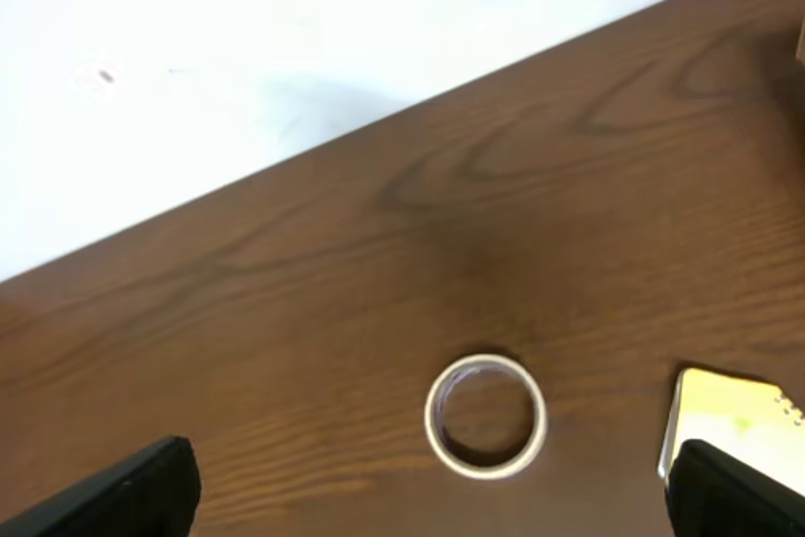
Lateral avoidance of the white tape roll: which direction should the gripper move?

Left.

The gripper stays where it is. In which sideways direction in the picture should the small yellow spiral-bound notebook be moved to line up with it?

Left.

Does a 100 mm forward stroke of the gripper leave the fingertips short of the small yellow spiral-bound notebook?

Yes.

